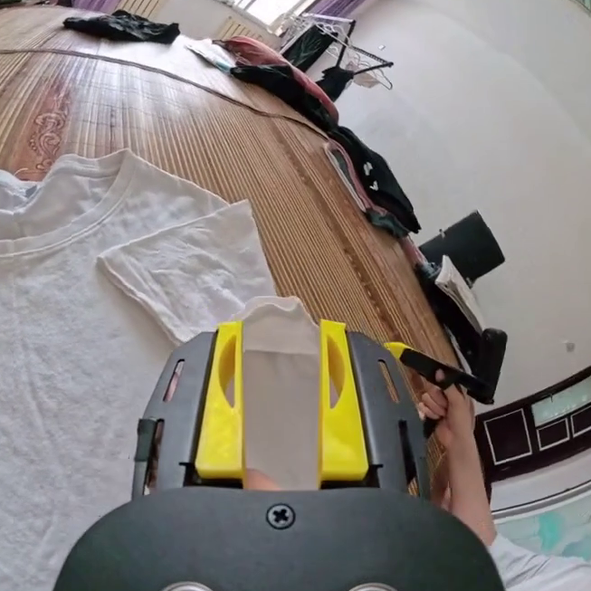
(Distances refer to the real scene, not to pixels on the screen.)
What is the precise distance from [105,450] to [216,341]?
0.420 feet

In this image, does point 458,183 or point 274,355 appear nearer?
point 274,355

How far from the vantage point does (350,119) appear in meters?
2.51

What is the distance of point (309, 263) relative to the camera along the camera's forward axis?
1.315 ft

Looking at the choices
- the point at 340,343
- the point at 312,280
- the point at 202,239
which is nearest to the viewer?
the point at 340,343

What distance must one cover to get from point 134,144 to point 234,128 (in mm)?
272

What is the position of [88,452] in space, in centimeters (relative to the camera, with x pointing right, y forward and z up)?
(-13.7, 11.1, -10.0)

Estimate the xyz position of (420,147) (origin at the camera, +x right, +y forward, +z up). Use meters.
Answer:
(1.268, 2.198, 1.513)

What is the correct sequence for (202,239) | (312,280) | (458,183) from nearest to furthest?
1. (202,239)
2. (312,280)
3. (458,183)

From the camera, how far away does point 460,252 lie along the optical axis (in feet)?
5.72

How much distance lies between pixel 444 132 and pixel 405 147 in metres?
0.46

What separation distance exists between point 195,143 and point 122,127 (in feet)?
0.40

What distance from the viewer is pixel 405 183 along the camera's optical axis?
2.34 m

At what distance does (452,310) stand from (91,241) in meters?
0.87

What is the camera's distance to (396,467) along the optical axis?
0.190 feet

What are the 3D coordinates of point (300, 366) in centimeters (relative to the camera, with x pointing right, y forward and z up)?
(0.6, 28.3, -8.1)

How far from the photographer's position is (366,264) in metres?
0.52

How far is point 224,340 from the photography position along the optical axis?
0.332 ft

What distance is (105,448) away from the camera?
0.12m

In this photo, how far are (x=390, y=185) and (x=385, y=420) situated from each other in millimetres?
752

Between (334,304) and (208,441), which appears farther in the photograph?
(334,304)

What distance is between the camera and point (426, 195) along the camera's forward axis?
2.26m

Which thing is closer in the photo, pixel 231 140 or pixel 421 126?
pixel 231 140
